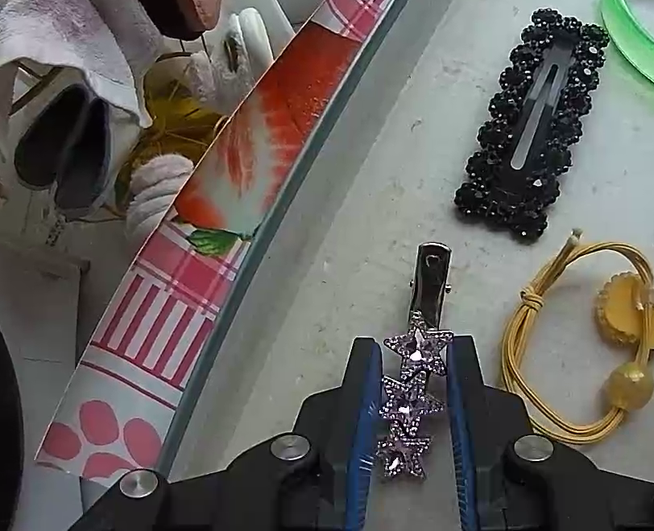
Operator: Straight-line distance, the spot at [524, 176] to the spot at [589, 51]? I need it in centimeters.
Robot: about 5.1cm
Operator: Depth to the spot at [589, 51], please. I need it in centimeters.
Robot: about 13.3cm
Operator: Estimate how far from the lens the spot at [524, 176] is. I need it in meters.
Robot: about 0.135m
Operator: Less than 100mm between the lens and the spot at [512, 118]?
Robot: no
